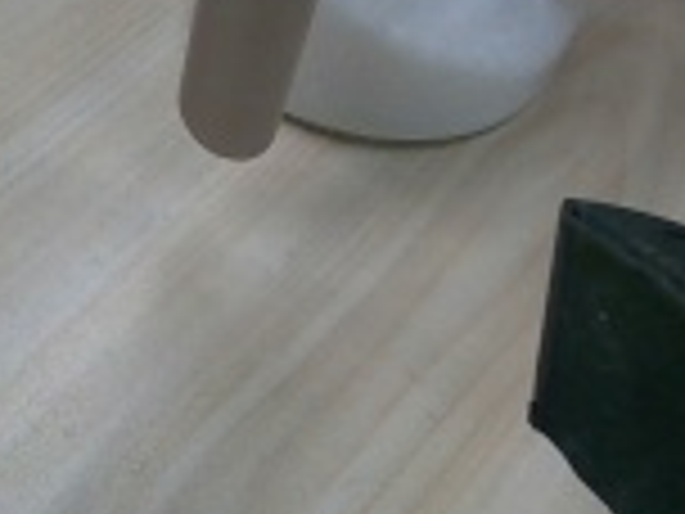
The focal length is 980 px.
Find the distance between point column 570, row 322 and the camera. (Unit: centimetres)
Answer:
Approximately 10.0 centimetres.
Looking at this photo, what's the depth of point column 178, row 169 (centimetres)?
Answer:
18.4 centimetres from the camera.
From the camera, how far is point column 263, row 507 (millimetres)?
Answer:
Roughly 151 millimetres.
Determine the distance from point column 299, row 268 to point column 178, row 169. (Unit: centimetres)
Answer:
I get 3.0 centimetres.
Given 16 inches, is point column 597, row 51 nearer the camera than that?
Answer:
Yes.
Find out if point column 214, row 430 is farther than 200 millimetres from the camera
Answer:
No.
